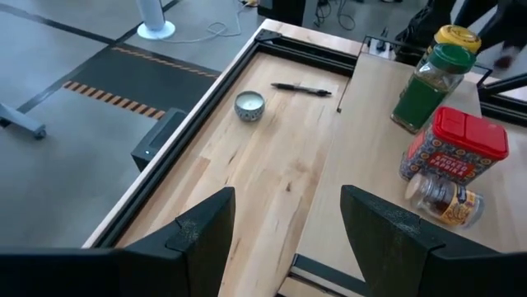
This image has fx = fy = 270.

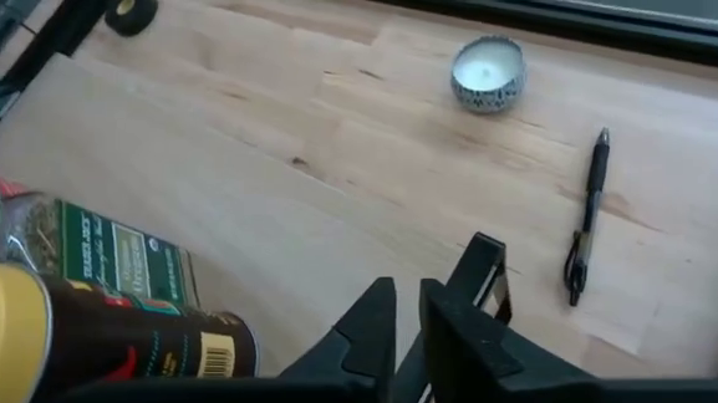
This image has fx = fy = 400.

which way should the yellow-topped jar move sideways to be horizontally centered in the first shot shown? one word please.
Left.
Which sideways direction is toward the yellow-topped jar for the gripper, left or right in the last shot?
Left.
